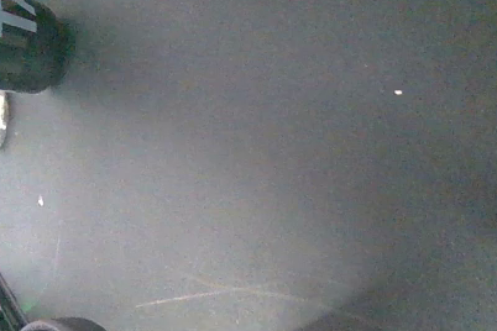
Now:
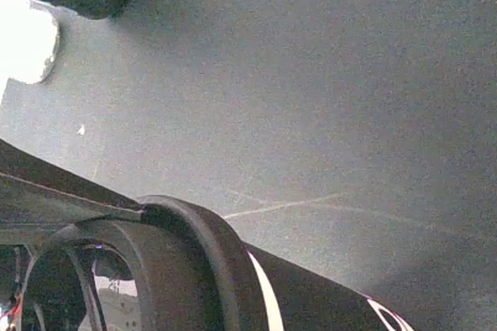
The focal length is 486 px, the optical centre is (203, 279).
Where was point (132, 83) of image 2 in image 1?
[78, 156]
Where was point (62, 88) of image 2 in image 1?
[17, 158]
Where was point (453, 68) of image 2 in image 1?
[364, 157]
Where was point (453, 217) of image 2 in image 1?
[384, 312]
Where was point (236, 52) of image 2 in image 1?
[166, 129]
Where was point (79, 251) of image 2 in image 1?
moved
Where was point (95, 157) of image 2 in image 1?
[56, 229]
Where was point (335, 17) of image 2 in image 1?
[251, 98]
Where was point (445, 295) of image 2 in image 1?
out of view
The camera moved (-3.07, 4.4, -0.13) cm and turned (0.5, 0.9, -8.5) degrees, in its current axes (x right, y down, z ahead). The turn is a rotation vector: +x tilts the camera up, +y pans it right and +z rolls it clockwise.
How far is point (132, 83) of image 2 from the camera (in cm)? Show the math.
In image 1: (78, 156)
Lens distortion: small
Corrected for the turn = (78, 156) rotated by (-0.5, -0.9, 8.5) degrees = (89, 142)
Parallax in y = 142 - 83 = 59 px
Pixels from centre = 142 - 279 = -137 px
Depth = (focal length · move down - pixels from centre · move ahead) / parallax = (486 · 4.4 - (-137) · (-0.13)) / 59 = (2138.4 - 17.81) / 59 = 2120.59 / 59 = 35.9 cm
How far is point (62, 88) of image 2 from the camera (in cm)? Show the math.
In image 1: (17, 158)
Lens distortion: small
Corrected for the turn = (17, 158) rotated by (-0.5, -0.9, 8.5) degrees = (28, 135)
Parallax in y = 135 - 88 = 47 px
Pixels from centre = 135 - 279 = -144 px
Depth = (focal length · move down - pixels from centre · move ahead) / parallax = (486 · 4.4 - (-144) · (-0.13)) / 47 = (2138.4 - 18.72) / 47 = 2119.68 / 47 = 45.1 cm
